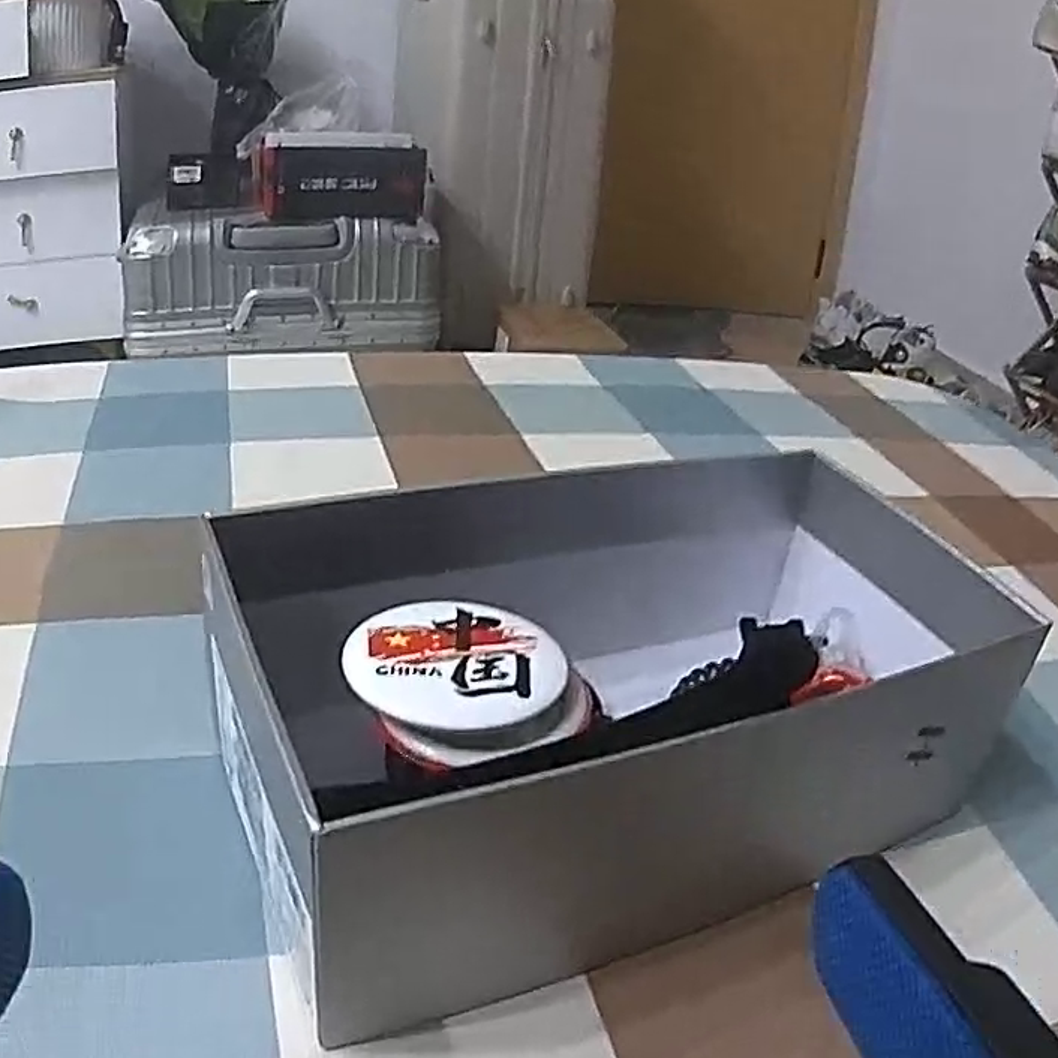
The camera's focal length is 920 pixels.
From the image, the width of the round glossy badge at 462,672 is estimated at 42 mm.
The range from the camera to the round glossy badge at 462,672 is 169 mm.
